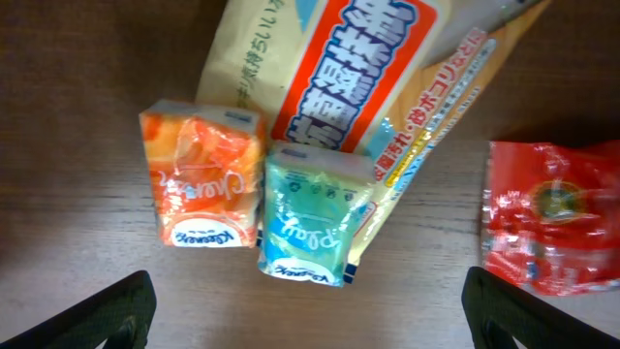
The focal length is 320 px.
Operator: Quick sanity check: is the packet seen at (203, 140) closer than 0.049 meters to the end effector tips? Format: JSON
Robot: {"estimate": false}
